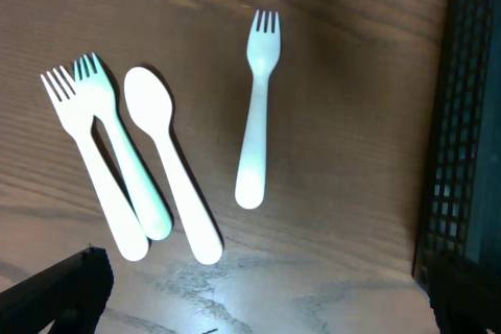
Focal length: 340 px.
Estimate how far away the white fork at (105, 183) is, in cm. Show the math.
Real span ≈ 16.7 cm
Opposite edges: (54, 69), (140, 258)
Span in the image = sqrt((140 - 54)^2 + (258 - 69)^2) = 208 px
Depth = focal length * real span / span in the image = 340 * 16.7 / 208 = 27.3 cm
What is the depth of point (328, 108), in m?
0.273
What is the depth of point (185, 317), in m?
0.255
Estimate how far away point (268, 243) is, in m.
0.261
